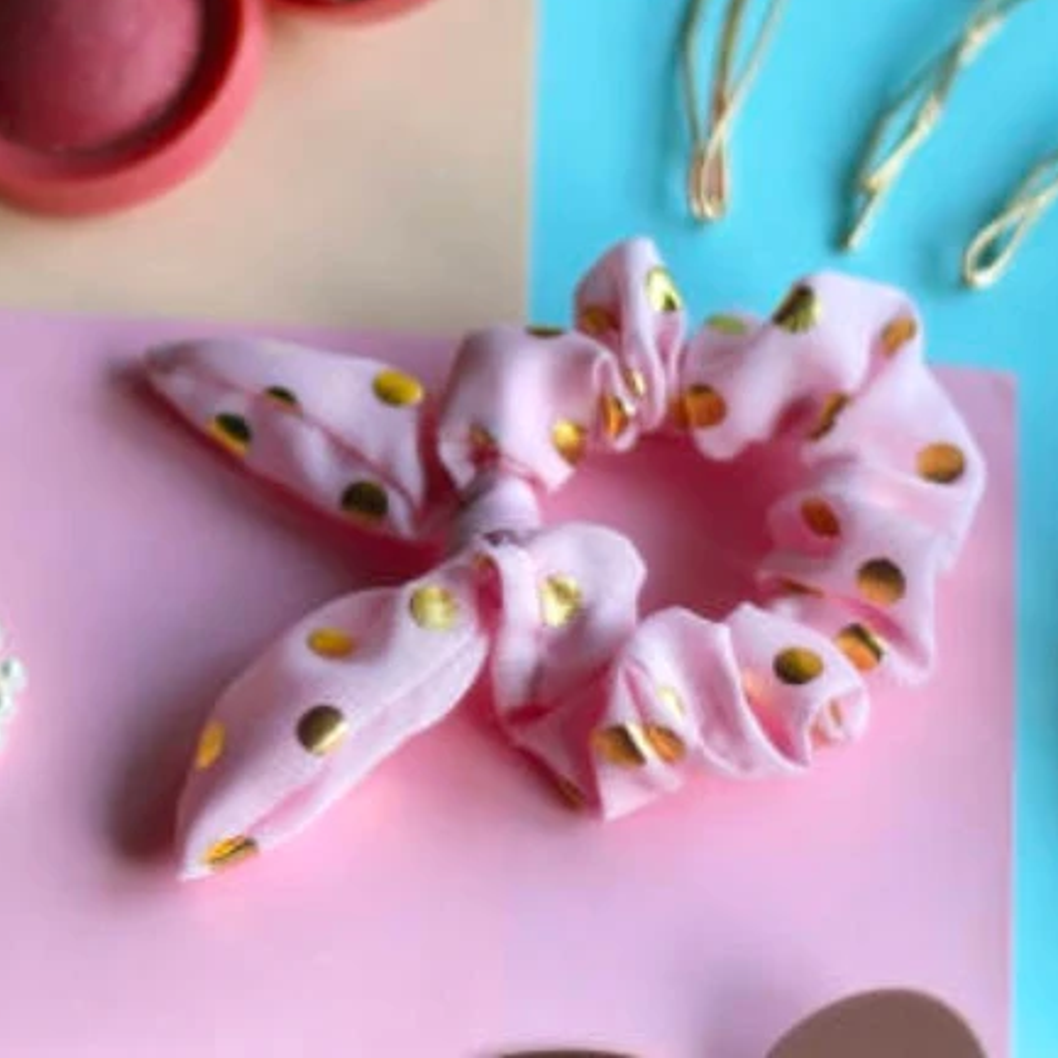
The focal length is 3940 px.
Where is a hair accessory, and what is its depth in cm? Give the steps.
Location: (580, 570)
Opposite edges: (213, 709), (976, 453)
Size in pixels = √((976 − 213)² + (709 − 453)²) = 805 px
True size ≈ 9.7 cm
Distance = focal length × true size ÷ size in pixels = 3940 × 9.7 ÷ 805 = 47.5 cm
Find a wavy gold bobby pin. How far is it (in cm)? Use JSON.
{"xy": [729, 50], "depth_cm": 51.8}
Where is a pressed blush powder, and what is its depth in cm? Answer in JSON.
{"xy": [81, 37], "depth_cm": 50.3}
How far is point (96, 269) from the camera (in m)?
0.51
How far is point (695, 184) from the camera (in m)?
0.51
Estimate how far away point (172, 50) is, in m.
0.51
